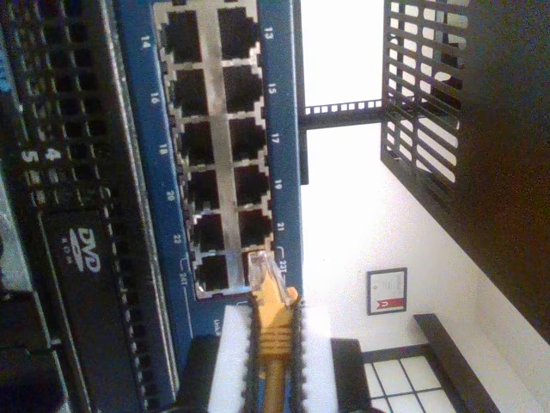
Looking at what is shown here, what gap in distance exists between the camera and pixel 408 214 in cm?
268.5

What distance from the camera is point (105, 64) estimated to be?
12.5 centimetres

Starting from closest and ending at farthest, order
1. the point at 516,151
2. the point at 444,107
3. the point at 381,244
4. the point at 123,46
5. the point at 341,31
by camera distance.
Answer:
the point at 123,46 < the point at 516,151 < the point at 444,107 < the point at 341,31 < the point at 381,244

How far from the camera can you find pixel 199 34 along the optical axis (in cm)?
13.5

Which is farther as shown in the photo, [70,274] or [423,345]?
[423,345]

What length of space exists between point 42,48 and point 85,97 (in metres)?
0.014

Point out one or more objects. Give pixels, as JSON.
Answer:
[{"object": "cable", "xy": [272, 314]}]

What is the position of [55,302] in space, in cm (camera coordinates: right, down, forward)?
(-6.3, 2.7, 14.7)

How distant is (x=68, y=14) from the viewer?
0.393ft

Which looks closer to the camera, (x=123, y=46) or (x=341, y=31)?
(x=123, y=46)

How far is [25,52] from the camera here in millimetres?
120

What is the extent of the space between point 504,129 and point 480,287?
9.017 feet

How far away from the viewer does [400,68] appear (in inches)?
19.79

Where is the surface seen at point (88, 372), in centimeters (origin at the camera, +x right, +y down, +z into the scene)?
(-5.8, 5.0, 15.8)

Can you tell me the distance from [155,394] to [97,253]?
0.053 meters

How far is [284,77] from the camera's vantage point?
0.143 metres

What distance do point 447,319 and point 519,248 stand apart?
270.6 cm

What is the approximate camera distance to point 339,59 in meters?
2.522
